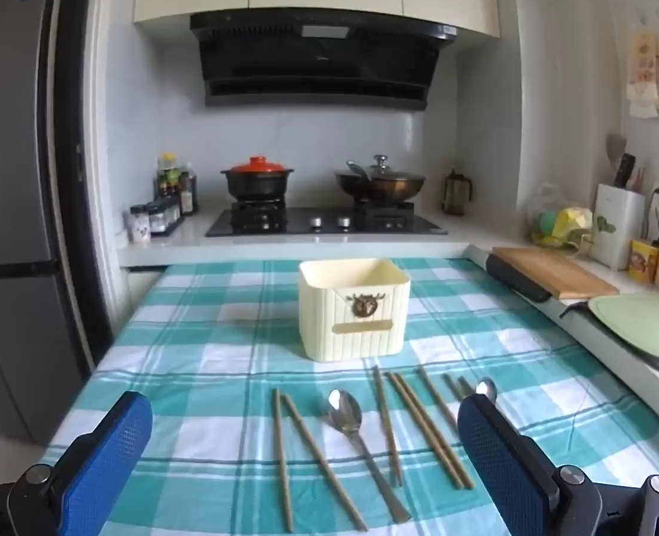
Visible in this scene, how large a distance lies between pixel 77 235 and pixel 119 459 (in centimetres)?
97.1

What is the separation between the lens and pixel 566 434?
0.386 metres

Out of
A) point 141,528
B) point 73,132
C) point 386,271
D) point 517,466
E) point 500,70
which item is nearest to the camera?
point 517,466

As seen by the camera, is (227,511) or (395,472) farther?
(395,472)

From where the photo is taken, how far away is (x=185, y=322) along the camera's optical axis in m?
0.664

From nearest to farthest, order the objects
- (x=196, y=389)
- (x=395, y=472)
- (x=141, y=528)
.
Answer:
(x=141, y=528) < (x=395, y=472) < (x=196, y=389)

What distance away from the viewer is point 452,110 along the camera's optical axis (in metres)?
1.491

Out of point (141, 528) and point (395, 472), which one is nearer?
point (141, 528)

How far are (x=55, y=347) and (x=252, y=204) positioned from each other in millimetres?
819

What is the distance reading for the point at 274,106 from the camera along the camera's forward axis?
1.395 meters

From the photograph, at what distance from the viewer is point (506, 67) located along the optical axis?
1064mm

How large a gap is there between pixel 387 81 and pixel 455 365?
1.152m

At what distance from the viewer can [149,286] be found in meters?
0.971

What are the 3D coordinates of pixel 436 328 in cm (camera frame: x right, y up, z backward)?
(20.6, -11.2, -67.4)

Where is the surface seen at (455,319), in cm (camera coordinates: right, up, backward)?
(25.4, -10.1, -70.5)

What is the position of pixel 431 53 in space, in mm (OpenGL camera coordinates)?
(404, 824, -1202)

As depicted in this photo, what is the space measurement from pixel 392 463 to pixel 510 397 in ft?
0.743

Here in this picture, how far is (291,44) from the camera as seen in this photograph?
114.4cm

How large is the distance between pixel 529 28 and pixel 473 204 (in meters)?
0.766

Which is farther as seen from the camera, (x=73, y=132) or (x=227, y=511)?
(x=73, y=132)

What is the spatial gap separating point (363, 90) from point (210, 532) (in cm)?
145.3

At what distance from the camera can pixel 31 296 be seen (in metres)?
0.847

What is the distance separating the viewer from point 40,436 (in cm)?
101.2
